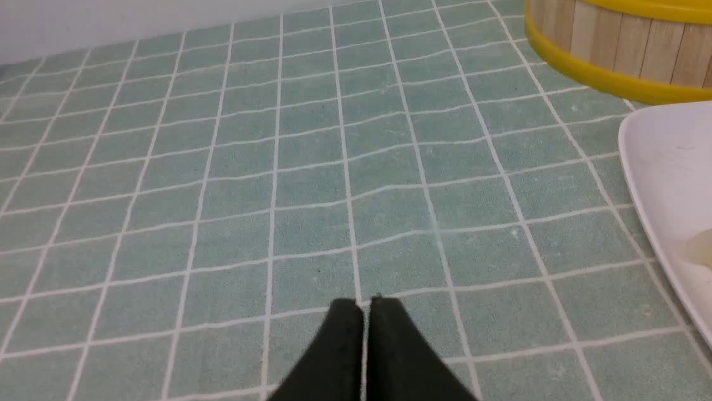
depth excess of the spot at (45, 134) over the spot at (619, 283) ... 17.8 cm
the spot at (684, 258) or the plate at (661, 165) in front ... the spot at (684, 258)
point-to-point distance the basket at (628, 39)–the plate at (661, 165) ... 9.1 cm
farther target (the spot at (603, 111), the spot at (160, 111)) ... the spot at (160, 111)
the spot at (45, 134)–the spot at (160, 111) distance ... 9.1 cm
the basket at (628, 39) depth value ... 35.5 cm
